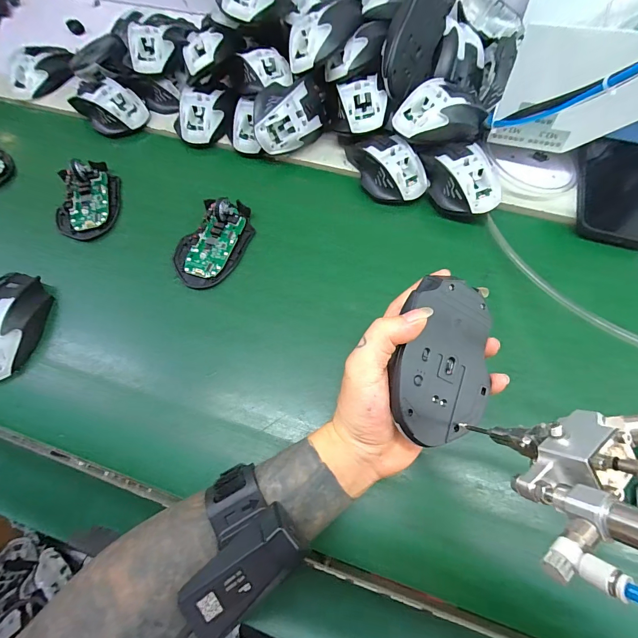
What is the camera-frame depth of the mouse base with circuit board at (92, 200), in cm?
43.2
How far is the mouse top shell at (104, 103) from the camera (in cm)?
48.9
